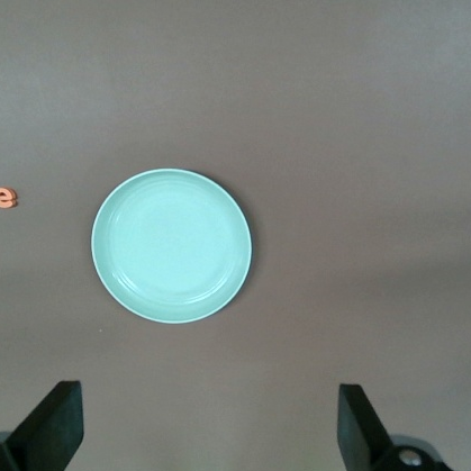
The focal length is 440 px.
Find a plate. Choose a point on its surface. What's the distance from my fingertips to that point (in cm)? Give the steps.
Where the fingertips would meet: pixel (214, 393), depth ≈ 16.4 cm
Plate: pixel (171, 234), depth ≈ 55.7 cm
Forward = object depth - fingertip depth = 55.7 - 16.4 = 39.3 cm
Right of the fingertips ≈ -8.1 cm
Down from the fingertips ≈ -6.1 cm
Straight-line distance = sqrt(forward^2 + right^2 + down^2) = sqrt(39.3^2 + (-8.1)^2 + (-6.1)^2) = 40.6 cm
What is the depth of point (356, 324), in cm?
58.7
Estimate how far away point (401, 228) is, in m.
0.556
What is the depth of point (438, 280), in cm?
57.1
